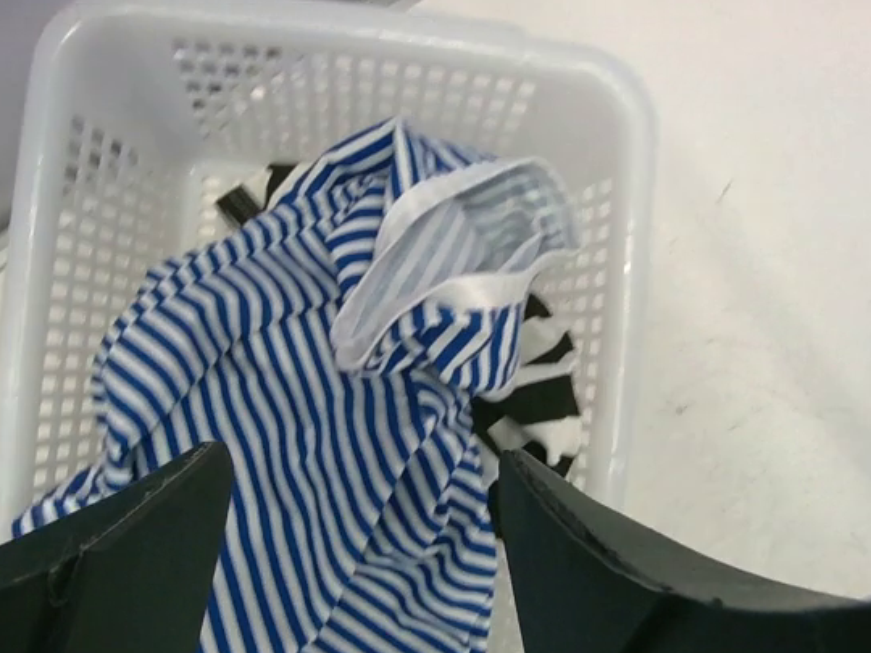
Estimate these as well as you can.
To be in line with the white basket at (355, 23), the fingertips should slide 0.9 centimetres left.
Along where the gripper points, the separation between its tips and the white basket at (355, 23) is 20.7 centimetres.
